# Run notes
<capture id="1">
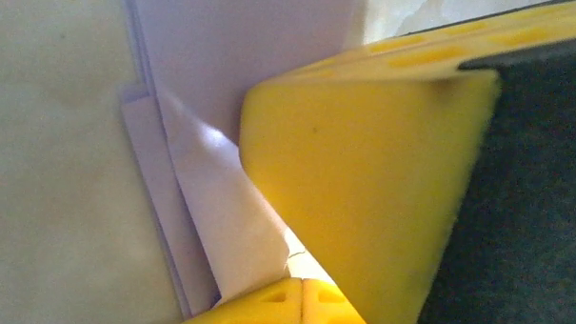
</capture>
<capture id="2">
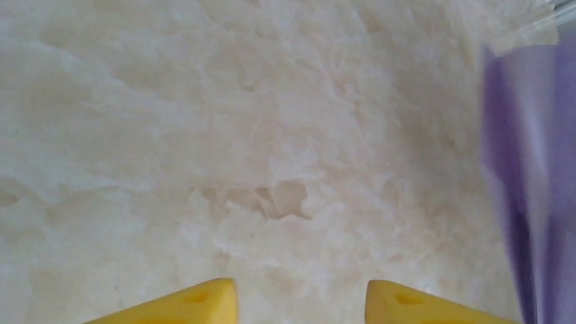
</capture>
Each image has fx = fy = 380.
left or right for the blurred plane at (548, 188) right
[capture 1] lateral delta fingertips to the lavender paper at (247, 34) left: 0.4in
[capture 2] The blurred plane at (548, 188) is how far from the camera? 8.4in
